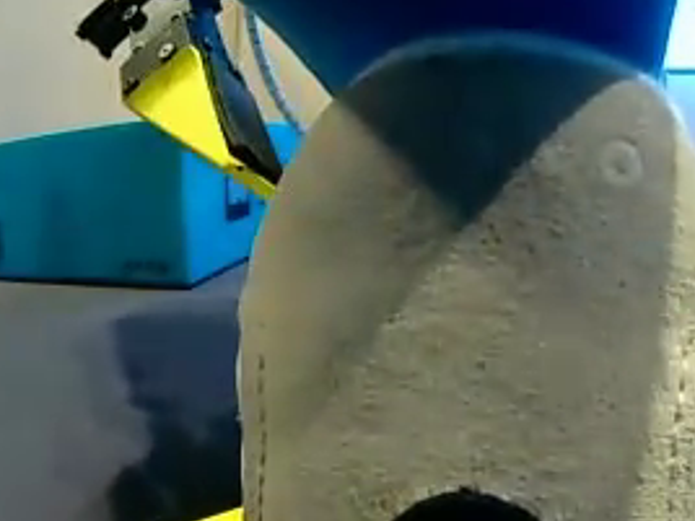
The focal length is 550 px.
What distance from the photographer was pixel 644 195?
0.06 meters

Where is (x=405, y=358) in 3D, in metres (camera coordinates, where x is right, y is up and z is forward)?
(0.007, -0.012, 0.068)

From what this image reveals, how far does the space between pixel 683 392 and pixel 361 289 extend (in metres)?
0.04

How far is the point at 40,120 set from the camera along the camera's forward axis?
2.03 m

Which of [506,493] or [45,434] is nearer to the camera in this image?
[506,493]

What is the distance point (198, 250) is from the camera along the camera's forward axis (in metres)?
0.46

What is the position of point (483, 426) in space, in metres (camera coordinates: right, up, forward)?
(0.016, -0.020, 0.064)

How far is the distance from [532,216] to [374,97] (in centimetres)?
2.8

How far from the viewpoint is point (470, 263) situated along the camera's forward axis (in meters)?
0.07

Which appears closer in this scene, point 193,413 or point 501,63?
point 501,63

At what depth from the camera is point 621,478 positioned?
59 mm

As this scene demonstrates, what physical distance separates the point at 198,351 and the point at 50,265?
0.912ft

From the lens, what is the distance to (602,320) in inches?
2.46

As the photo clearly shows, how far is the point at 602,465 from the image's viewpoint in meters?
0.06

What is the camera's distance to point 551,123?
0.07 m

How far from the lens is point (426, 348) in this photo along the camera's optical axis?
0.222 feet

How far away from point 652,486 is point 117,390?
0.26 m

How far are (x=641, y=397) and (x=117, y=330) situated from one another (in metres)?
0.35

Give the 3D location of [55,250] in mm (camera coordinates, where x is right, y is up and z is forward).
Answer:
(-289, 13, 483)

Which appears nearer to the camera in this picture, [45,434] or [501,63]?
[501,63]

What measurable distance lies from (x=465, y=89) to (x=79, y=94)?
2.57 m
